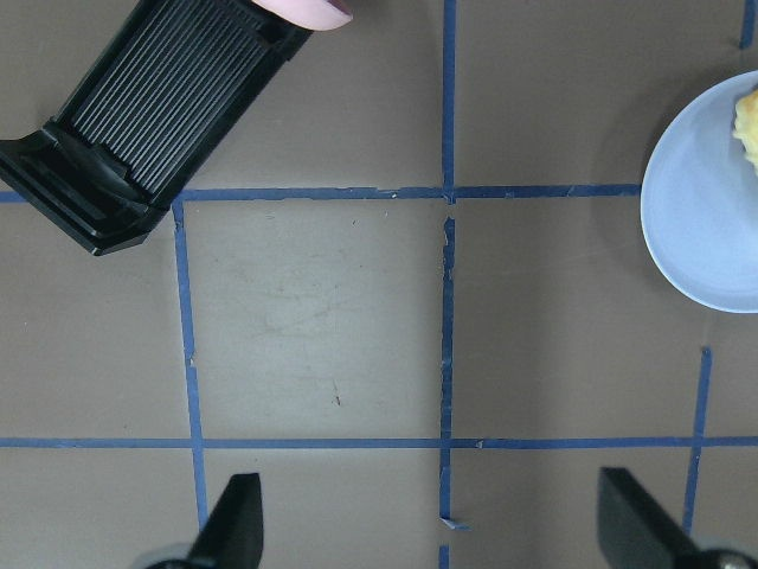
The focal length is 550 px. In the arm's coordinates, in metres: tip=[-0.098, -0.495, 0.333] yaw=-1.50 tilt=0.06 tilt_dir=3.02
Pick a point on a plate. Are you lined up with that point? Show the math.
Plate: pixel (699, 208)
Spot straight below the gripper: (402, 286)
Offset right in the picture ≈ 0.258 m
Offset up in the picture ≈ 0.066 m
Picture right, in the arm's axes = (cos(yaw), sin(yaw)) = (cos(-1.50), sin(-1.50)) = (0.071, -0.997)
Picture up, in the arm's axes = (-sin(yaw), cos(yaw)) = (0.997, 0.071)
Move = offset right * picture right + offset up * picture up = 0.258 * (0.071, -0.997) + 0.066 * (0.997, 0.071) = (0.084, -0.253) m
Target = tip + move = (-0.098, -0.495) + (0.084, -0.253) = (-0.014, -0.748) m
Distance to move = sqrt(0.084^2 + (-0.253)^2) = 0.267 m
Lined up (within 0.02 m)? 0.267 >= 0.02, so no
